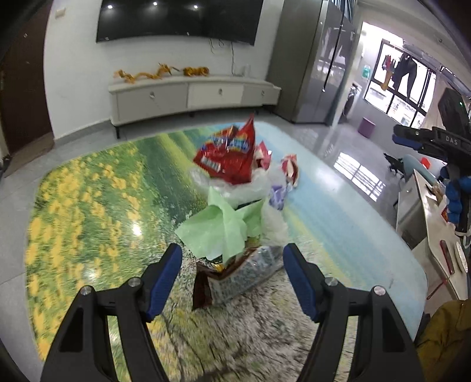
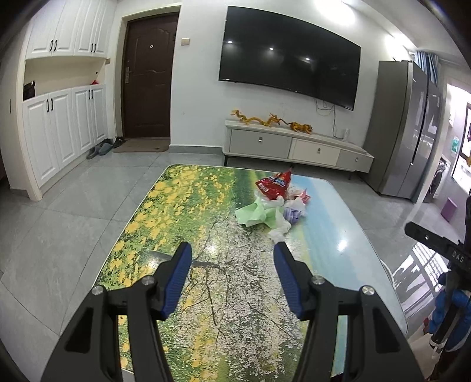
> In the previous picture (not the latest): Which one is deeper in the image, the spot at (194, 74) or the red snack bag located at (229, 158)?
The spot at (194, 74)
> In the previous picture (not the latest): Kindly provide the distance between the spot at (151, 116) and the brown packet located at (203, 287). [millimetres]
1456 millimetres
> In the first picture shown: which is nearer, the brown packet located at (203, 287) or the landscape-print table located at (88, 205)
The brown packet
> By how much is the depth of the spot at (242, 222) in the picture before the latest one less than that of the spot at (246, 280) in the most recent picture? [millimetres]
96 millimetres
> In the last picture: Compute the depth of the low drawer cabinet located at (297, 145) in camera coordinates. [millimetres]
1653 millimetres
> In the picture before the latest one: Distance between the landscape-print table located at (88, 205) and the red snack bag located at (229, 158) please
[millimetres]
206 millimetres
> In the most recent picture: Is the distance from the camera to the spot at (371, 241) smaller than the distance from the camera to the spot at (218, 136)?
Yes
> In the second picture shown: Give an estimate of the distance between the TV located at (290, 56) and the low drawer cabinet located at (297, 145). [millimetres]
957 millimetres
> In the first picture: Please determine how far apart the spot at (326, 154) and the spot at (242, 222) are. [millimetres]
1714 millimetres
